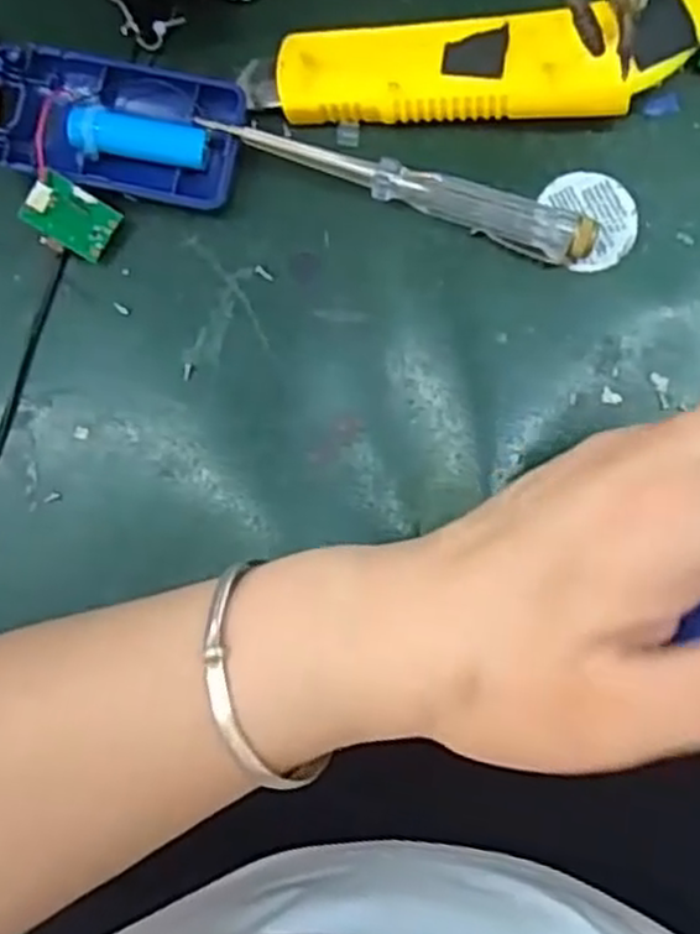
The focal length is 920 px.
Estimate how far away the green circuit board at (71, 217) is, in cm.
32.2
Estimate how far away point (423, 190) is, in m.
0.305
